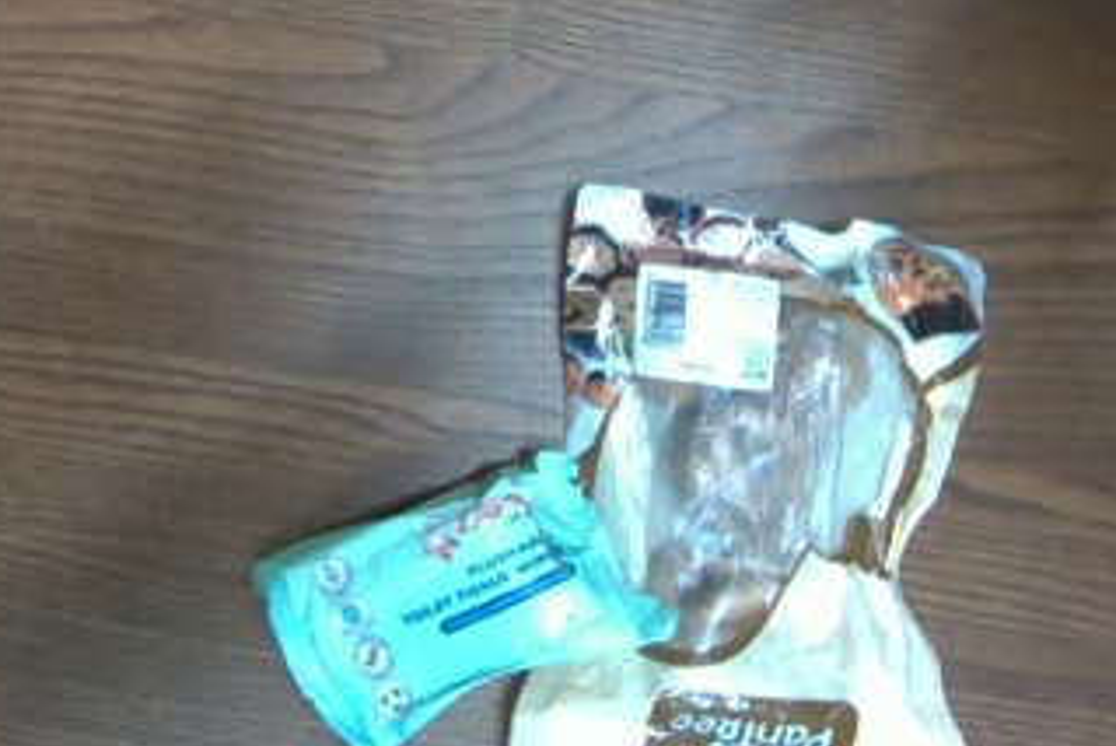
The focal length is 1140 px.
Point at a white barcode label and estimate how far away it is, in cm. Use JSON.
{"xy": [708, 337], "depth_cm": 39.8}
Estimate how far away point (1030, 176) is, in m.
0.436
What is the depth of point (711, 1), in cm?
43.4
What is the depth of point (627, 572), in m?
0.394
